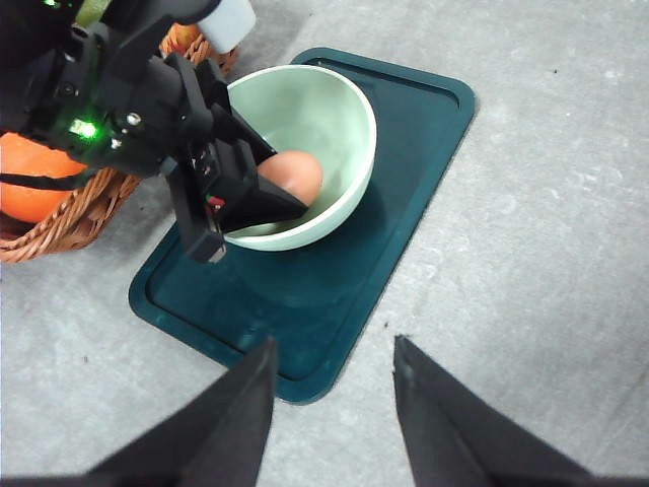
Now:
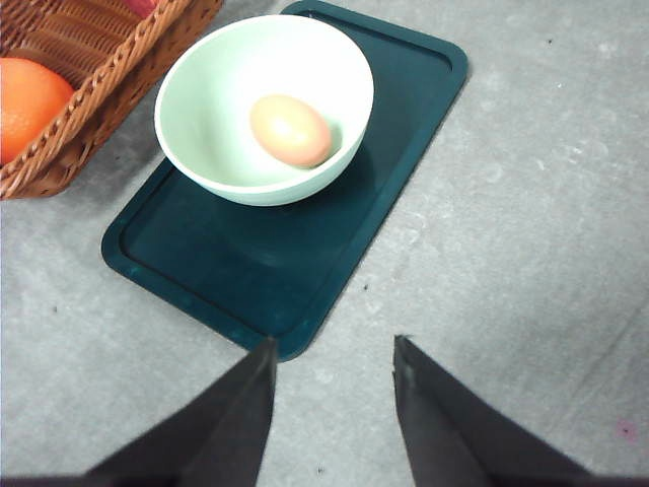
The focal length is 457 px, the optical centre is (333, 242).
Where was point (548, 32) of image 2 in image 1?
[552, 63]
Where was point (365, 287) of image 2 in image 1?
[385, 325]
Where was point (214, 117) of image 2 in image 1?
hidden
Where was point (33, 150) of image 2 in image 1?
[63, 208]
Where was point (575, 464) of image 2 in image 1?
on the gripper
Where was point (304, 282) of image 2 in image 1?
[325, 322]
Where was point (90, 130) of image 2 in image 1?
[116, 185]
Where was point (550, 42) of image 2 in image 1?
[555, 72]
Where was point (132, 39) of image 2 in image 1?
hidden
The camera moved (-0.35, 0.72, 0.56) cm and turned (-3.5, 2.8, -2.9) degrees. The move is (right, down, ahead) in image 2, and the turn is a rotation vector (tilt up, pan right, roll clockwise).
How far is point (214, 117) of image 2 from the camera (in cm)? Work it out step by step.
In image 1: hidden, so can't triangulate
Depth ≈ 32.4 cm
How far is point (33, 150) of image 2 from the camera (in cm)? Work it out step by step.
In image 1: (63, 208)
Lens distortion: small
Without the rotation = (63, 208) rotated by (3.5, -2.8, 2.9) degrees = (33, 163)
Parallax in y = 163 − 150 = 13 px
Pixels from centre = 163 − 242 = -79 px
Depth = (focal length × move down − pixels from centre × move ahead) / parallax = (457 × 0.72 − (-79) × 0.56) / 13 = (329.04 − (-44.24)) / 13 = 373.28 / 13 = 28.7 cm
